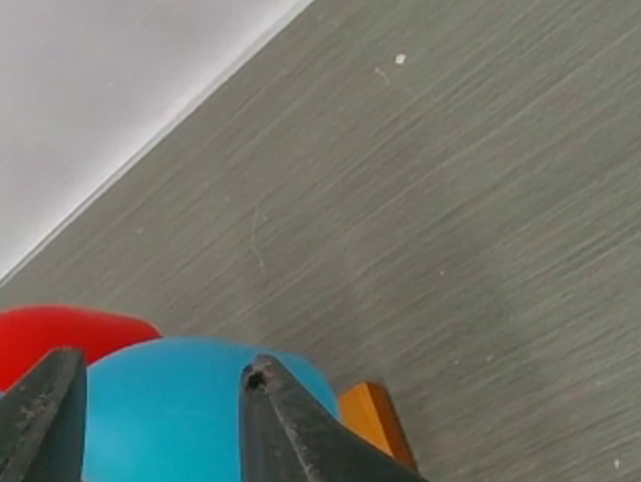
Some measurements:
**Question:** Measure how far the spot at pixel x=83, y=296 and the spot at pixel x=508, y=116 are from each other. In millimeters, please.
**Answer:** 434 millimeters

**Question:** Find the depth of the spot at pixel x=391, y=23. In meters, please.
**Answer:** 0.649 meters

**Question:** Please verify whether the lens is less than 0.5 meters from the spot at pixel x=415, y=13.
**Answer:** no

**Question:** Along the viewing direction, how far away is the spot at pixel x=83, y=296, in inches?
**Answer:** 31.8 inches

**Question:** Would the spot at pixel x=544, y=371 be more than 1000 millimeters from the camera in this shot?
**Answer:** no

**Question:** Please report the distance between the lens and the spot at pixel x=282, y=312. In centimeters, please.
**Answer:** 64.1 centimeters

